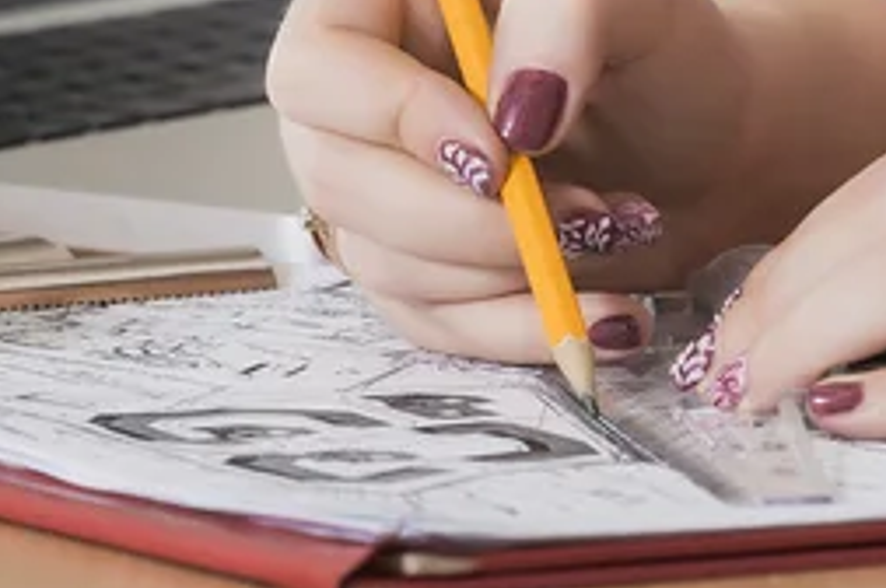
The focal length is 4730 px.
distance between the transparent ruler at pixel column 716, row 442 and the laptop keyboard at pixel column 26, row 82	0.451 meters.
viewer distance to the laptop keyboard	1.315 meters.
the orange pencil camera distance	0.977 meters.
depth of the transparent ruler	0.895 meters.
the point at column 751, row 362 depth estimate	0.924 meters.
